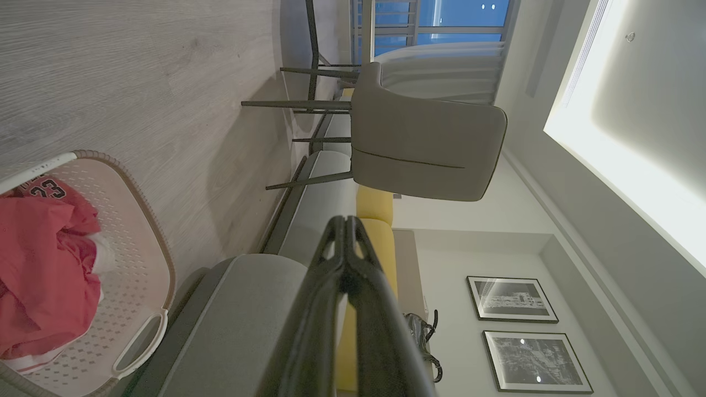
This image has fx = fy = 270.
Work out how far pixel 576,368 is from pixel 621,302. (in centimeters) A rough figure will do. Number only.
58

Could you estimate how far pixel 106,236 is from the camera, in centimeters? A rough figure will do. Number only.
43

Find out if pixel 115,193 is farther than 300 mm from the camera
Yes.

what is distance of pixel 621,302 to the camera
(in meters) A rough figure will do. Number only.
1.86

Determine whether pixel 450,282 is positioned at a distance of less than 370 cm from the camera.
Yes.

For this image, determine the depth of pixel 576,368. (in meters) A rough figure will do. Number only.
1.83

